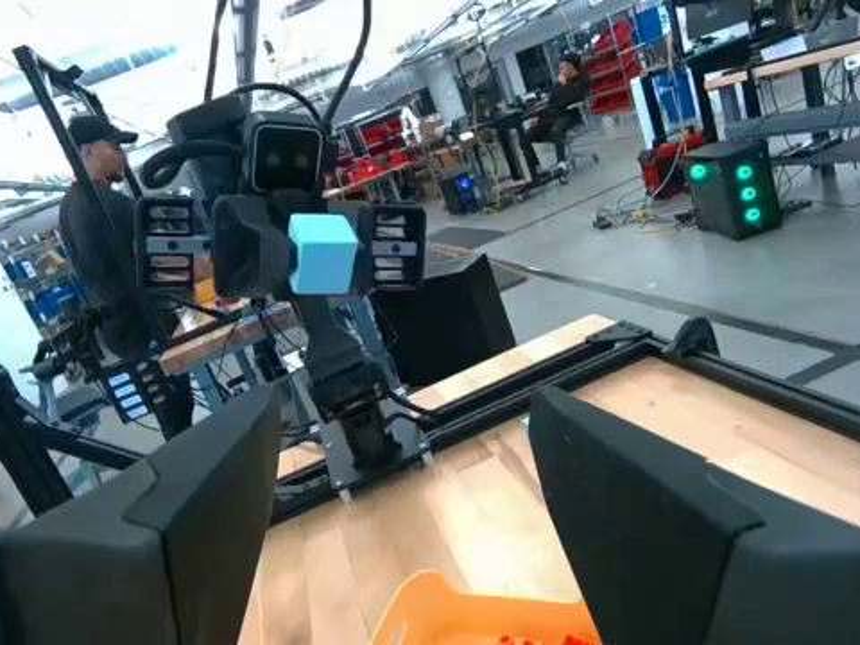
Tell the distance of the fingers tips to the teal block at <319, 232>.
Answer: 0.215 m
